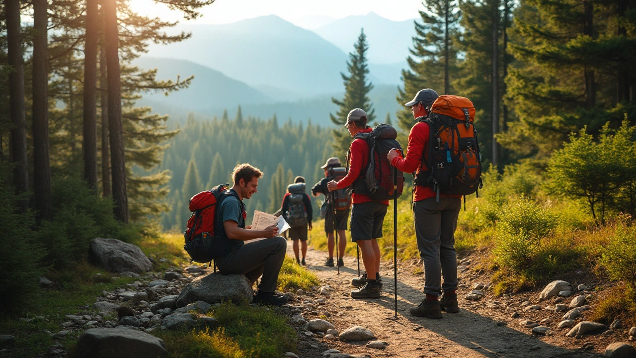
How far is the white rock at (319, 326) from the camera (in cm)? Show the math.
Edge pixels: (305, 326), (333, 325)
Physical size ≈ 33.4 cm
Size in the image = sqrt((333 - 305)^2 + (326 - 325)^2) = 28 px
Focal length ≈ 450 px
Depth = focal length * physical size / size in the image = 450 * 33.4 / 28 = 536.8 cm
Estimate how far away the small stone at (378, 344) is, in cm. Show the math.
Edge pixels: (366, 343), (388, 345)
Physical size ≈ 22.5 cm
Size in the image = sqrt((388 - 366)^2 + (345 - 343)^2) = 22 px
Depth = focal length * physical size / size in the image = 450 * 22.5 / 22 = 460.2 cm
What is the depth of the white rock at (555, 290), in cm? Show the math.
Edge pixels: (538, 296), (569, 284)
Physical size ≈ 41.6 cm
Size in the image = sqrt((569 - 538)^2 + (296 - 284)^2) = 33 px
Depth = focal length * physical size / size in the image = 450 * 41.6 / 33 = 567.3 cm
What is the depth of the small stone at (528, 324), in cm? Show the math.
Edge pixels: (519, 322), (538, 324)
Physical size ≈ 22.1 cm
Size in the image = sqrt((538 - 519)^2 + (324 - 322)^2) = 19 px
Depth = focal length * physical size / size in the image = 450 * 22.1 / 19 = 523.4 cm
